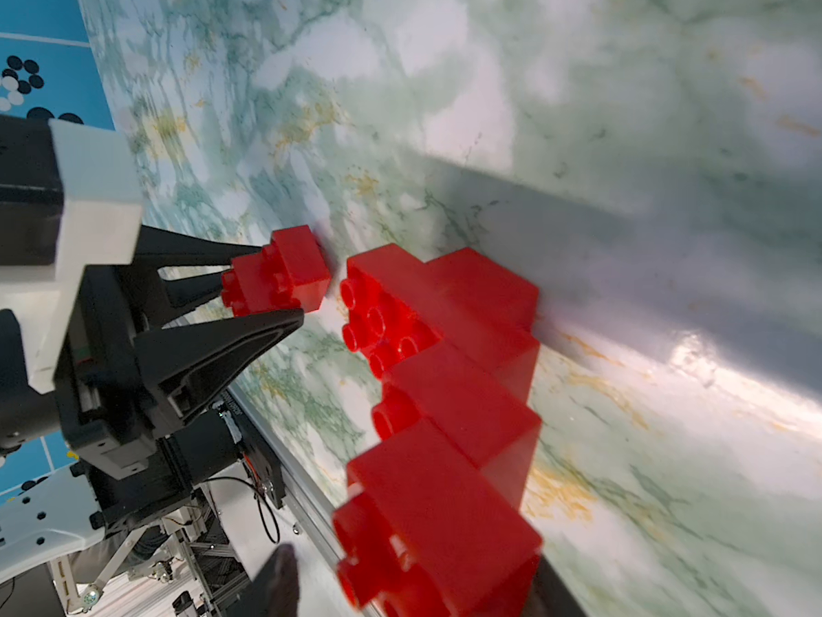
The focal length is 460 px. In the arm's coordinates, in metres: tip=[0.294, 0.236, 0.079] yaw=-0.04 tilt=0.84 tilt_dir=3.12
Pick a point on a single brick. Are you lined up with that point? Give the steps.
Single brick: at (279, 268)
Spot straight below the gripper: (577, 410)
Error right in the picture ~ -0.146 m
Error up in the picture ~ 0.001 m
Picture right, in the arm's axes = (cos(yaw), sin(yaw)) = (cos(-0.04), sin(-0.04)) = (0.999, -0.040)
Picture up, in the arm's axes = (-sin(yaw), cos(yaw)) = (0.040, 0.999)
Move = error right * picture right + error up * picture up = -0.146 * (0.999, -0.040) + 0.001 * (0.040, 0.999) = (-0.146, 0.007) m
Target = tip + move = (0.294, 0.236) + (-0.146, 0.007) = (0.148, 0.243) m
Distance to move = sqrt((-0.146)**2 + 0.007**2) = 0.146 m
Lined up (within 0.02 m)? 0.146 >= 0.02, so no
